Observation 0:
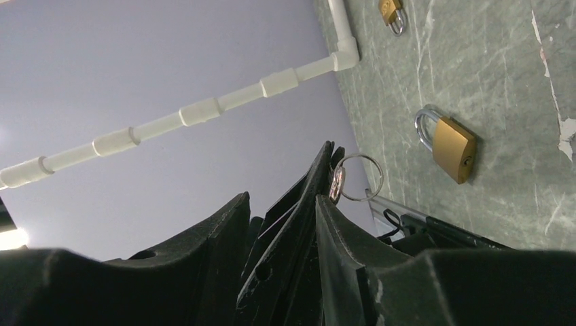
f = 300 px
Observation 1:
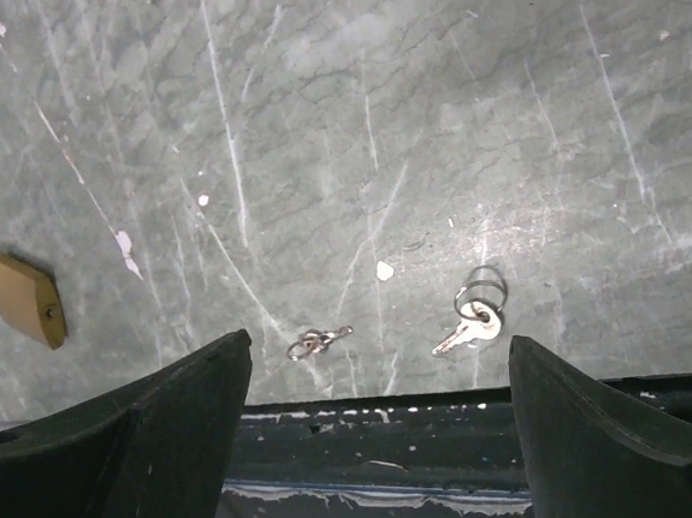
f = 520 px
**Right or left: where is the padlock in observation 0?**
right

